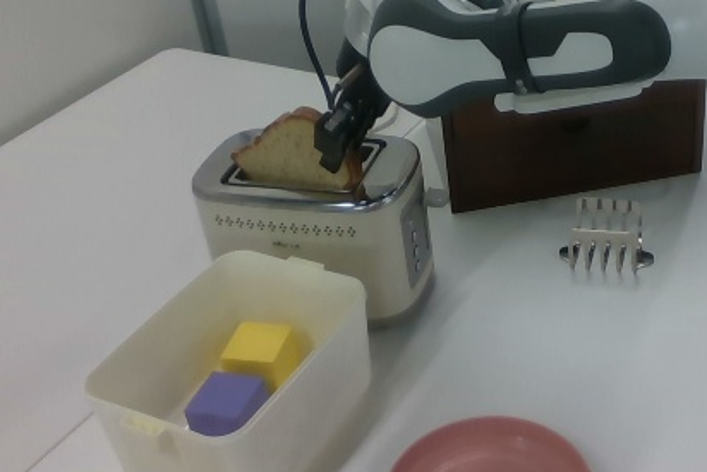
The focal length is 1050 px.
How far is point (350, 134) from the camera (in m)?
1.050
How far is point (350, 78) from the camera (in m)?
0.991
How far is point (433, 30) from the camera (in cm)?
78.6
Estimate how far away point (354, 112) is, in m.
1.013
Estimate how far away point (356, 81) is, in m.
0.989
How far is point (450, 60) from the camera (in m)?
0.785
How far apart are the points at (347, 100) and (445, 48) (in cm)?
24.8
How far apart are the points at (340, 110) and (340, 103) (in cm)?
0.7
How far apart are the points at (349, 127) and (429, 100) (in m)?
0.256
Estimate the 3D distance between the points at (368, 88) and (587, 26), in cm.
32.3
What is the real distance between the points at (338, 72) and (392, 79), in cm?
20.2
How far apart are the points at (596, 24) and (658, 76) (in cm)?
5.7
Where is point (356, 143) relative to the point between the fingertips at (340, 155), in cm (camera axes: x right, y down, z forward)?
1.6, -1.3, 0.7
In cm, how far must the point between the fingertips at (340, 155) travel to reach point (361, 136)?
3.0
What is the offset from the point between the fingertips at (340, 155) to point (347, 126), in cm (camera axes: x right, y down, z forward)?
1.5, -2.8, -6.4
